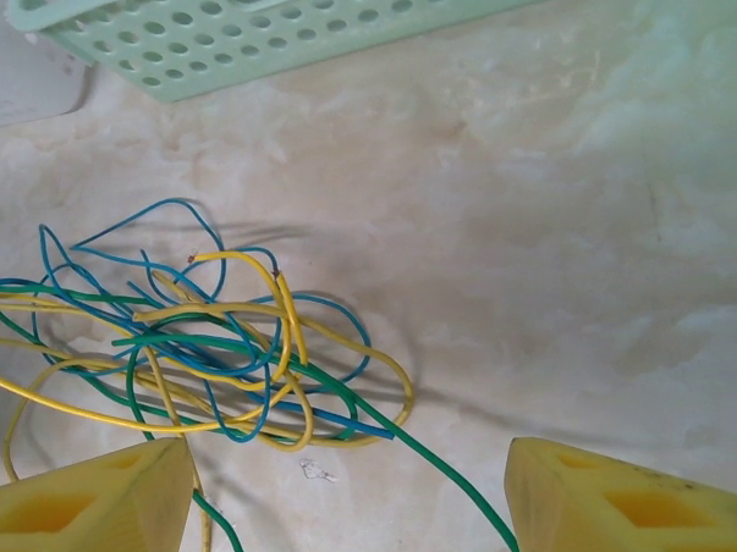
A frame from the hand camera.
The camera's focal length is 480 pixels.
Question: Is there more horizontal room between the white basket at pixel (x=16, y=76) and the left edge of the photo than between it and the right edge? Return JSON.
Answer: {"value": "no"}

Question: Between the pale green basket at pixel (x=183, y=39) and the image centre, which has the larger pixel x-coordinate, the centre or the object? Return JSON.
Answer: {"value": "the centre"}

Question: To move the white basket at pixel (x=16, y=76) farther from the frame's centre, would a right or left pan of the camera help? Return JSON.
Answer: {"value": "right"}

